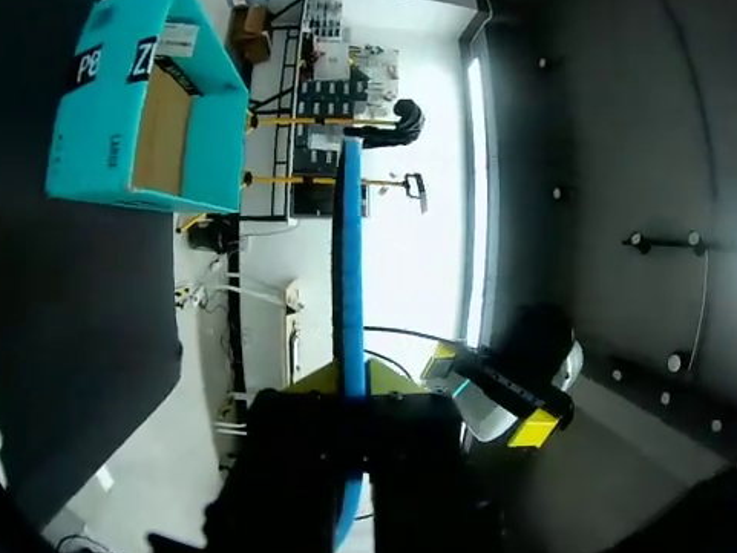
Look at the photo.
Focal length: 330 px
From the lens, the point at (184, 13) is about 0.28 m away.
The depth at the point at (393, 405) is 0.08 m.
The range from the camera to the point at (518, 31) is 2.69 m.
The distance separating the point at (196, 32) and the point at (184, 13) is roughly 0.06 m.
